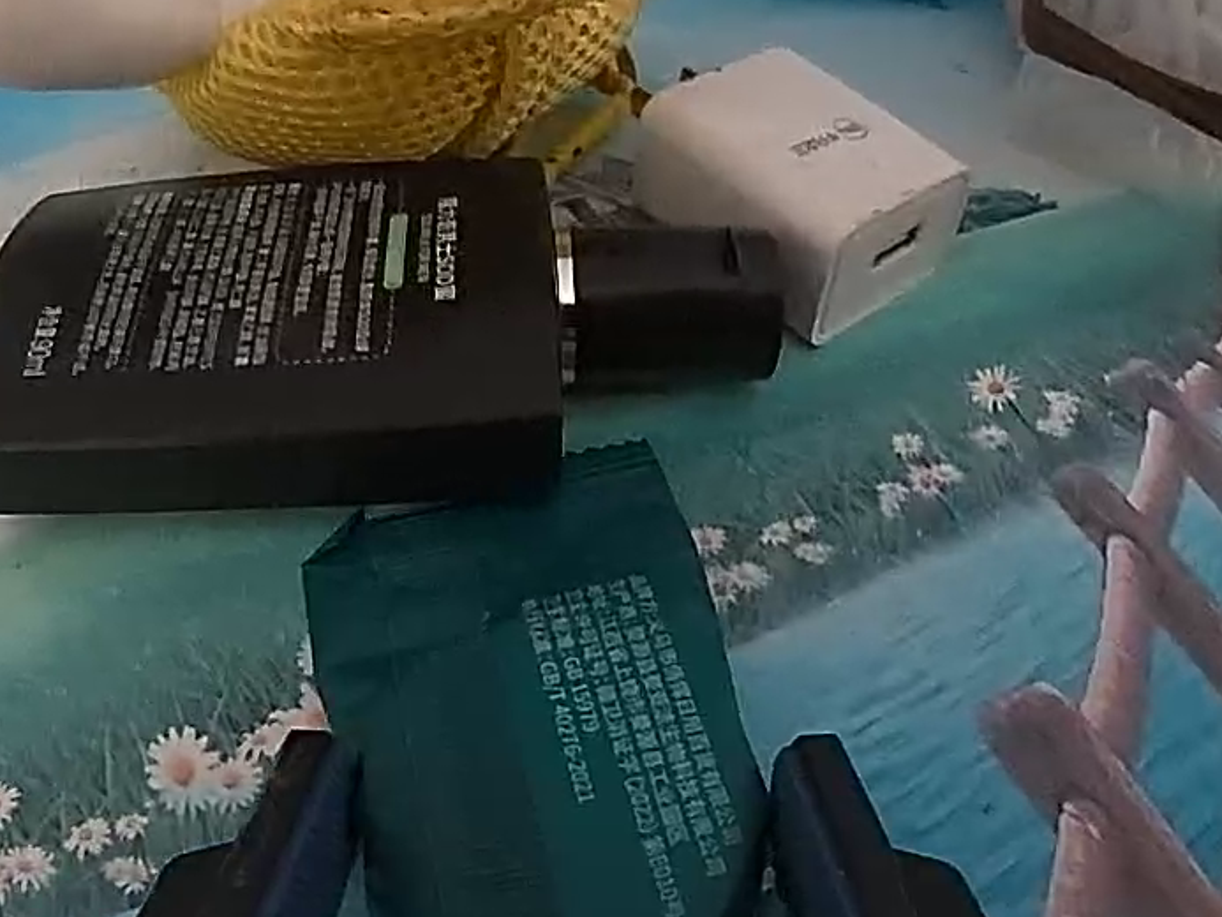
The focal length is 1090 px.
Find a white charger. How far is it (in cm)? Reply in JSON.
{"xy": [815, 182], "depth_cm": 16.0}
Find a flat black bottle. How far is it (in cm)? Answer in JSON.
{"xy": [268, 341], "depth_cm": 14.1}
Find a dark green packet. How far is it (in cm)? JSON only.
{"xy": [551, 746], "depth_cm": 12.4}
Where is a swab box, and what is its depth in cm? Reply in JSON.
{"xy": [1168, 6], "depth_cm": 16.8}
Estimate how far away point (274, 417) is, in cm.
13.5
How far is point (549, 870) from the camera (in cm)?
11.5
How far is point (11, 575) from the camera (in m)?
0.146
